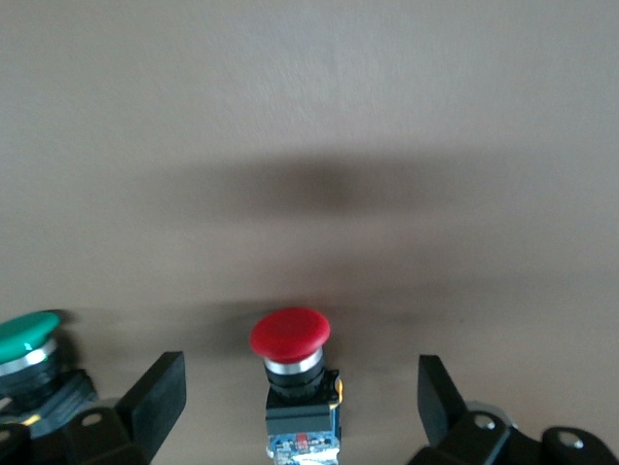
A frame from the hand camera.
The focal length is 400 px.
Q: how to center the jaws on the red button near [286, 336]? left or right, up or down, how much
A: It needs 11 mm left and 1 mm up.
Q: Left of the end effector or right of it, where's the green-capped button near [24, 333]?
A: Left, I think.
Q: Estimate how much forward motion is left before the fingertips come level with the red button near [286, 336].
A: 27 mm along the approach axis.
